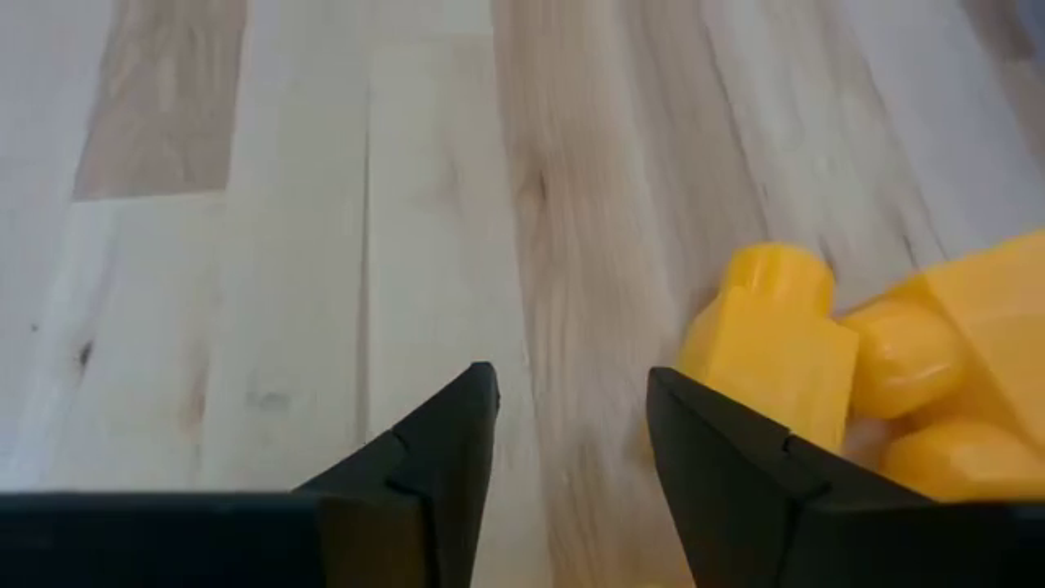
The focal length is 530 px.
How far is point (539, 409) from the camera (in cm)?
14.3
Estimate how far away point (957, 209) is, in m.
0.168
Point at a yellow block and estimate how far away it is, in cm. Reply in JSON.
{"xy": [768, 353], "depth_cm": 11.5}
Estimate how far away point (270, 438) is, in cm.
13.8
